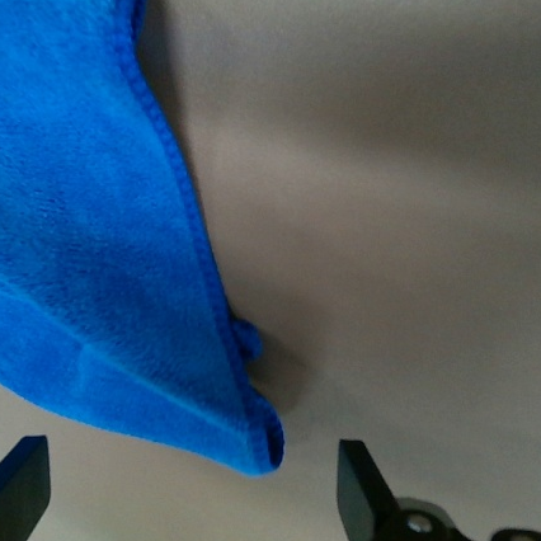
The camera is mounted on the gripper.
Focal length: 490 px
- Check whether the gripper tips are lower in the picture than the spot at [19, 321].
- Yes.
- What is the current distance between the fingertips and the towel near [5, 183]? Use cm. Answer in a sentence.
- The towel lies roughly 11.5 centimetres from the fingertips.
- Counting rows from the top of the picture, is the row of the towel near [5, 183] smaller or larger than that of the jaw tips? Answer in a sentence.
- The row number is smaller for the towel near [5, 183].
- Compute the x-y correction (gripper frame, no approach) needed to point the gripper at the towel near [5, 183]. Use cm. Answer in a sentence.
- Go 6.9 centimetres to the left and 8.9 centimetres up.
